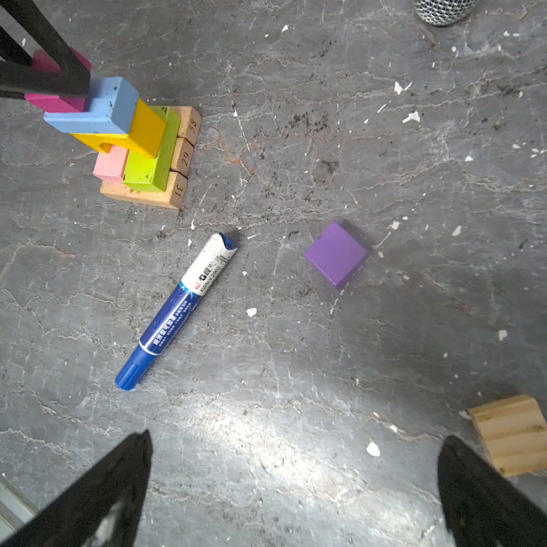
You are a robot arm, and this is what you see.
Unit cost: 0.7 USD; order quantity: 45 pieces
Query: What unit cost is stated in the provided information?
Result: 0.7 USD
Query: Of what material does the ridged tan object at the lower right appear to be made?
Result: Wood
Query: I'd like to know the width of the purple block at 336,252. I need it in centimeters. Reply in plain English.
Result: roughly 3.1 centimetres
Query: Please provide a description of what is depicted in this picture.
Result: The picture shows a scuffed grey surface viewed from above, holding a stack of colourful blocks, a blue and white marker, a purple block and a ridged tan block, with dark gripper parts visible at the lower edge.
